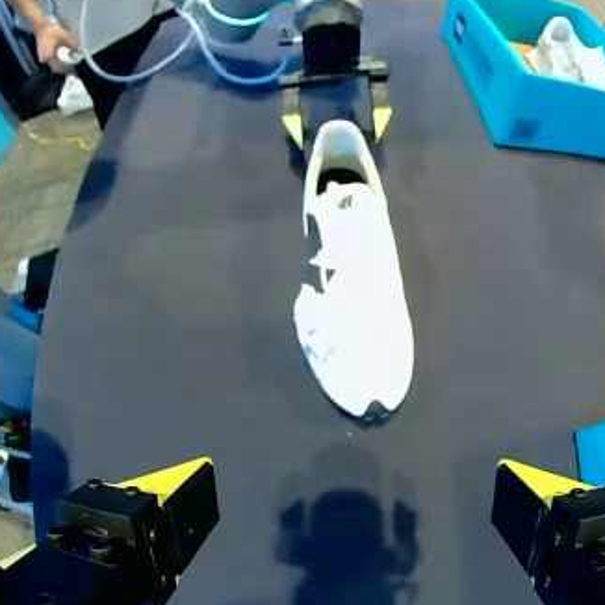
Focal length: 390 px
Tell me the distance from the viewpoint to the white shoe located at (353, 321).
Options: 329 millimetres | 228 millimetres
329 millimetres
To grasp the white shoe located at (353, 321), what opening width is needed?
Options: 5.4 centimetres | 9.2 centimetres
9.2 centimetres
